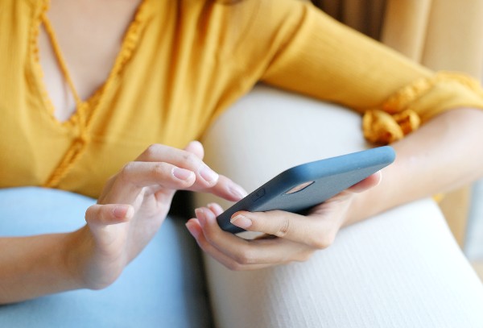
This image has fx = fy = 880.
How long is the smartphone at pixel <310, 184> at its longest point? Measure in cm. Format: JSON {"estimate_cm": 14.2}
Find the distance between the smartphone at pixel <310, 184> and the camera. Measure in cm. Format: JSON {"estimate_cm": 65.9}
